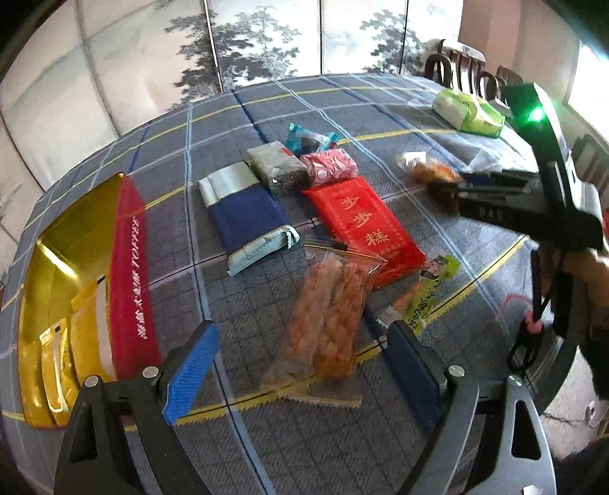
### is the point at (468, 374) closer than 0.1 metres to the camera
Yes.

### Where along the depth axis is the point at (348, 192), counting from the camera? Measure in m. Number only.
0.19

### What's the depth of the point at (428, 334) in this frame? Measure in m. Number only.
0.14

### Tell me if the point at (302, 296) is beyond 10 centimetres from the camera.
Yes.

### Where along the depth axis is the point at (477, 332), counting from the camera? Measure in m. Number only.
0.13

